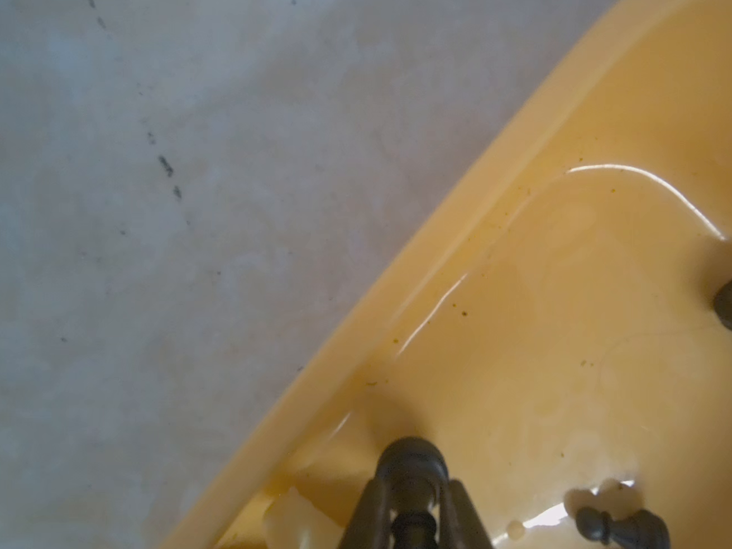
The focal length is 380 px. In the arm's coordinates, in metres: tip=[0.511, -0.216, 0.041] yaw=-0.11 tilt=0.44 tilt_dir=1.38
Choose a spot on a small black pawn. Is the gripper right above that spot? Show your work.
Small black pawn: pixel (642, 536)
Spot straight below the gripper: (399, 485)
Error right in the picture ≈ 0.073 m
Error up in the picture ≈ -0.024 m
Picture right, in the arm's axes = (cos(yaw), sin(yaw)) = (cos(-0.11), sin(-0.11)) = (0.994, -0.110)
Picture up, in the arm's axes = (-sin(yaw), cos(yaw)) = (0.110, 0.994)
Move = error right × picture right + error up × picture up = 0.073 × (0.994, -0.110) + (-0.024) × (0.110, 0.994) = (0.070, -0.032) m
Goal = tip + move = (0.511, -0.216) + (0.070, -0.032) = (0.581, -0.248) m
Length of the move = √(0.070² + (-0.032)²) = 0.077 m
Lined up (within 0.02 m)? 0.077 ≥ 0.02, so no
